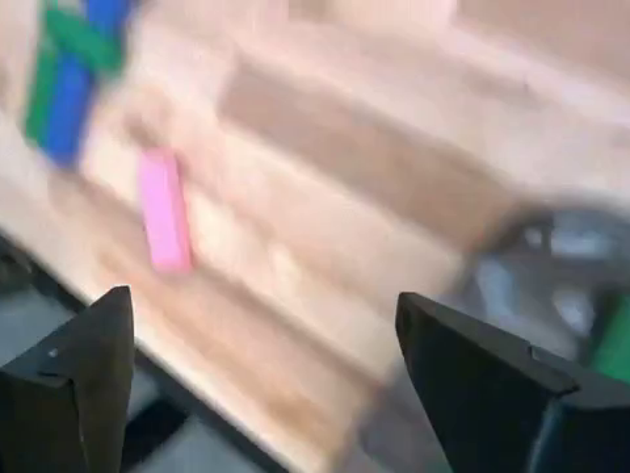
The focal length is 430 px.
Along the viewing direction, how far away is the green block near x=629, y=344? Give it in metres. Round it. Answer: Roughly 0.20 metres from the viewpoint.
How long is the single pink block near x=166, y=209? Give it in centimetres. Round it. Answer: close to 8 centimetres
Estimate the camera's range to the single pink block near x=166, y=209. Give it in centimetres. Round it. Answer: 29 centimetres or so.
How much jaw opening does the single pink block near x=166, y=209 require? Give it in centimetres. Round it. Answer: It's about 3 centimetres across.
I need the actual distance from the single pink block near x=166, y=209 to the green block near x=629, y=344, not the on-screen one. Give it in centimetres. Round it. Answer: I get 26 centimetres.
